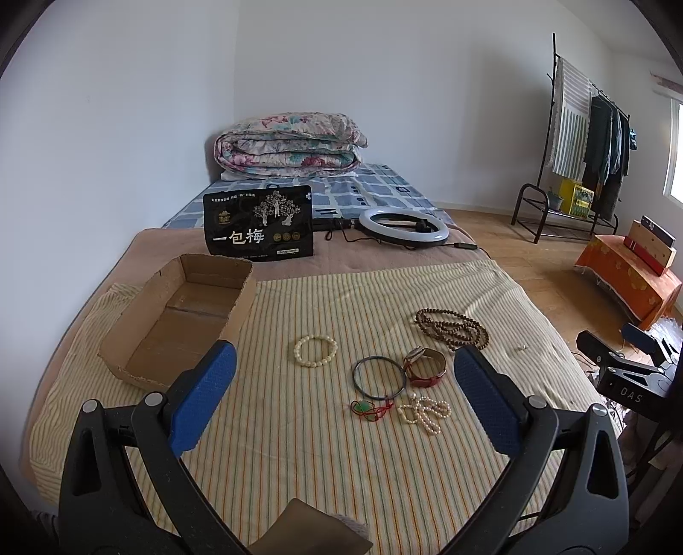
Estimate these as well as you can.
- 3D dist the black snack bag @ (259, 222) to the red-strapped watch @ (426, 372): 42.9cm
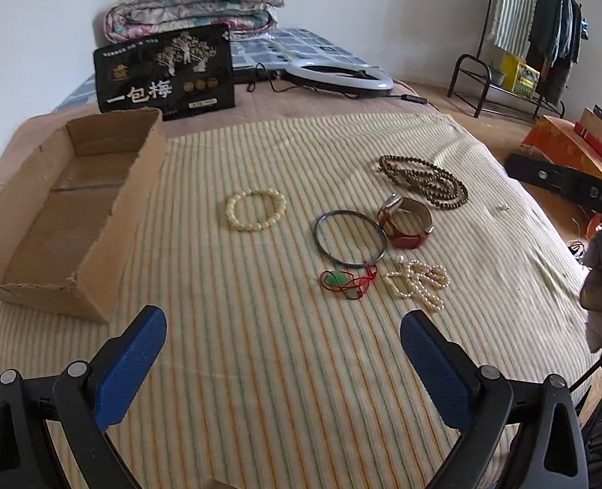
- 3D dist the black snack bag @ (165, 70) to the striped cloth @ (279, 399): 47.5cm
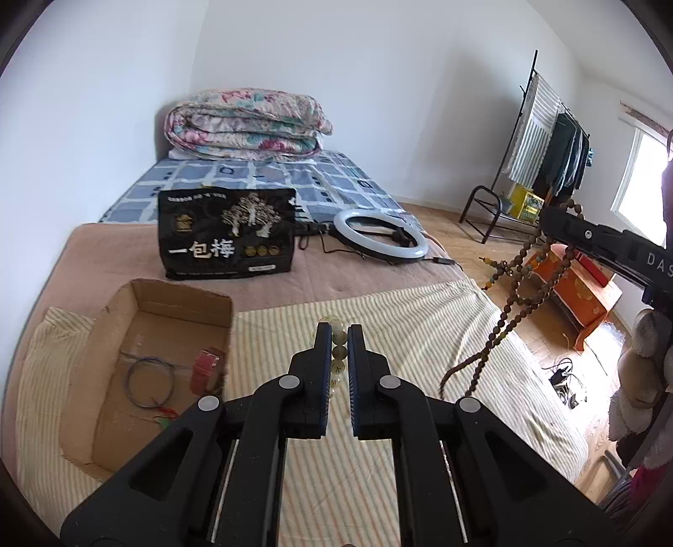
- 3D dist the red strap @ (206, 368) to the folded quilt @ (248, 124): 103.5cm
